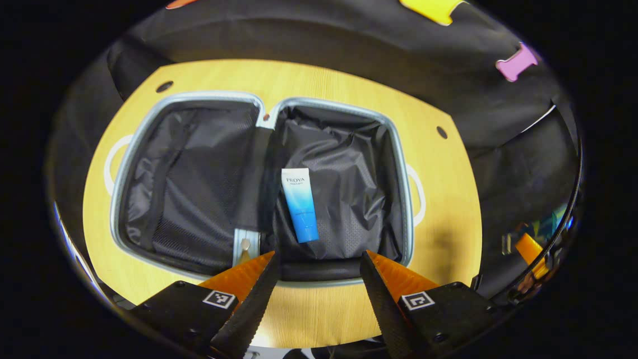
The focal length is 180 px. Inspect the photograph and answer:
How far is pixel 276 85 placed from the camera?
1.186ft

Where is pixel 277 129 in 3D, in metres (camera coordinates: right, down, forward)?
(-0.062, -0.084, 0.252)

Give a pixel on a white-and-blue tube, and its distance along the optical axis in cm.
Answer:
[300,203], 24.7 cm

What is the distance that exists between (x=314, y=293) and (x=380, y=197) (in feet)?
0.70

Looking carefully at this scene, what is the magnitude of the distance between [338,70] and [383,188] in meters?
0.39

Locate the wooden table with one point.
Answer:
(282,320)

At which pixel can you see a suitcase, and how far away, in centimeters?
(418, 194), 34.7 centimeters

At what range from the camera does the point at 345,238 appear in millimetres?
256

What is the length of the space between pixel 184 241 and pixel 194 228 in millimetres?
30

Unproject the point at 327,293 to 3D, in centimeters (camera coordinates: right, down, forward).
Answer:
(1.1, 20.8, 23.3)

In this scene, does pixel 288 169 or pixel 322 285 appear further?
pixel 288 169

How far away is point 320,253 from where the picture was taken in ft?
0.80

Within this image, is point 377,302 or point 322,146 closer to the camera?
point 377,302

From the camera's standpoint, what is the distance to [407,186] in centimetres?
25.3

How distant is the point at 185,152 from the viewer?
22.9 centimetres

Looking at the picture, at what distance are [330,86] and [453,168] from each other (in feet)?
1.46

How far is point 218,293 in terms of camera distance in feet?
0.21

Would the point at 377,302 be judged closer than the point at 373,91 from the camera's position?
Yes

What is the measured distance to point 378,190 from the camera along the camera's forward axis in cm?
29.1

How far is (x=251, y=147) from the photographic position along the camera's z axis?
222mm
